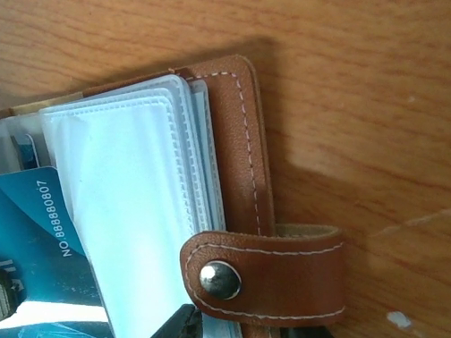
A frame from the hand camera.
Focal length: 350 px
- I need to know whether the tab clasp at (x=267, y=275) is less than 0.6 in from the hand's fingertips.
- no
